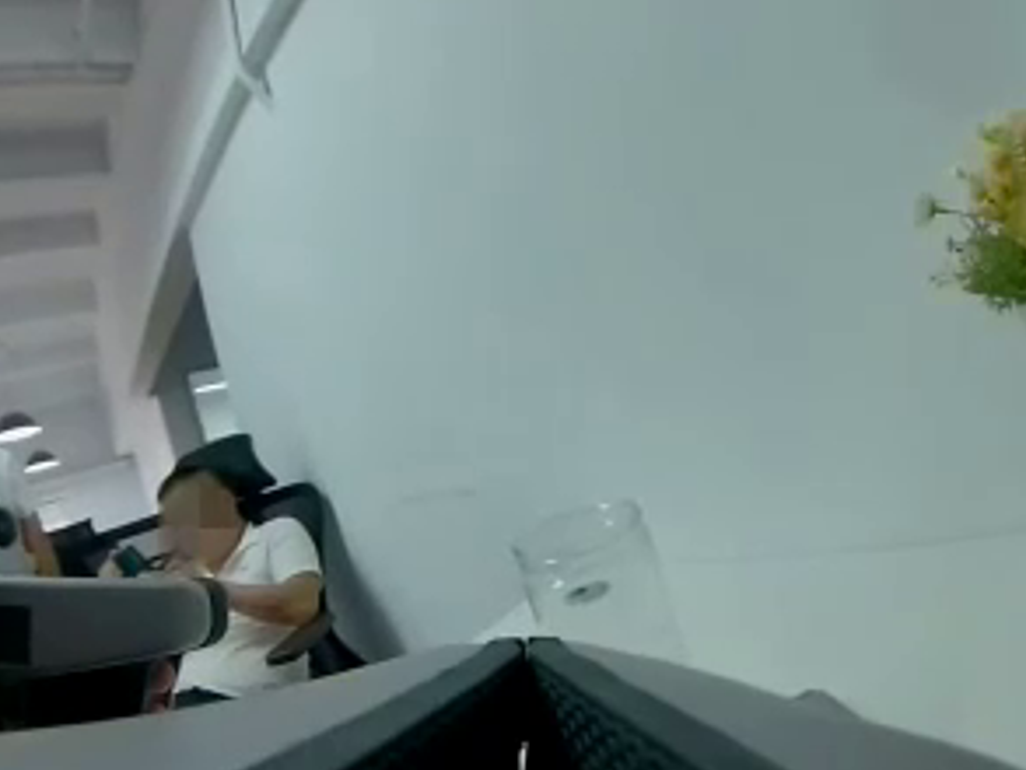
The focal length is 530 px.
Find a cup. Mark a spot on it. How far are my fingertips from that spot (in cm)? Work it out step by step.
Where the fingertips would meet: pixel (497, 608), depth ≈ 10.7 cm
Cup: pixel (590, 558), depth ≈ 24.4 cm
Ahead = object depth - fingertip depth = 24.4 - 10.7 = 13.7 cm
Right of the fingertips ≈ 3.6 cm
Down from the fingertips ≈ 4.2 cm
Total distance = √(ahead² + right² + down²) = √(13.7² + 3.6² + 4.2²) = 14.8 cm
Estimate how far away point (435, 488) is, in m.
1.037
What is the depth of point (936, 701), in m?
0.275
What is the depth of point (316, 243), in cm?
120.4
